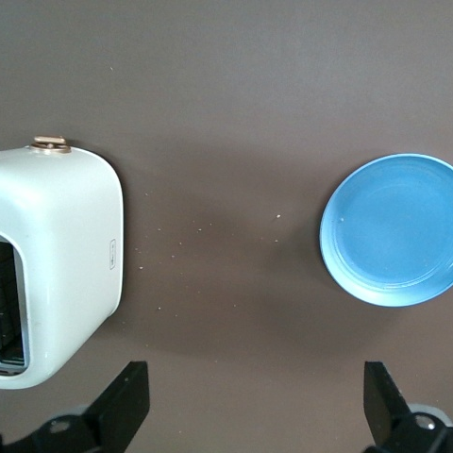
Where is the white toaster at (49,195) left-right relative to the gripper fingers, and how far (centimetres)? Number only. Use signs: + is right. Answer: -19.3
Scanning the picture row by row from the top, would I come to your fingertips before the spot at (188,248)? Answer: no
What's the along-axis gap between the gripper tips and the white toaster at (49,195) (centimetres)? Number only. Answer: 16.1
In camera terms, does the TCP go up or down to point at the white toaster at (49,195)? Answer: up
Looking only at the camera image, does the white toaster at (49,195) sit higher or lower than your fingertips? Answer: higher
